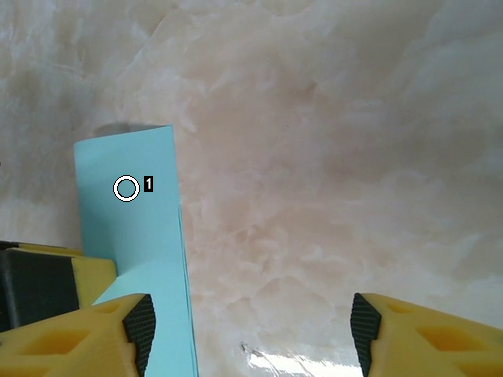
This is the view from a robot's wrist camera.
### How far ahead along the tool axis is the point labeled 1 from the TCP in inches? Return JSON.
{"value_in": 6.1}

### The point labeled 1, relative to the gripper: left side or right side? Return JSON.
{"value": "left"}

